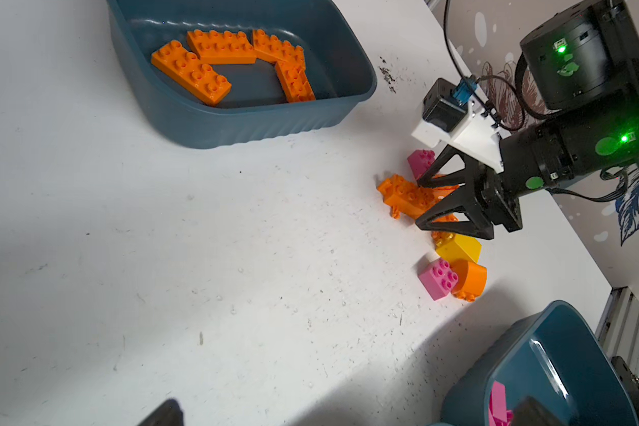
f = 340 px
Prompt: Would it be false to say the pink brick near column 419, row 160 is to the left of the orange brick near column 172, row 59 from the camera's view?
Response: Yes

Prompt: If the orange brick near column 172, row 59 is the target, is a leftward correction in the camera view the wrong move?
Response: No

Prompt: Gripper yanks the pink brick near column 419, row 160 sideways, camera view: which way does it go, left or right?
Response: Left

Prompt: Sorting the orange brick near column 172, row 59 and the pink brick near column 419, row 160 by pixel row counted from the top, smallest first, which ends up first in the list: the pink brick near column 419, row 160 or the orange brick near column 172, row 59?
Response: The orange brick

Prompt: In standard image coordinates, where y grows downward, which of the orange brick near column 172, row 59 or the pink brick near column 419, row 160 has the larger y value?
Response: The pink brick

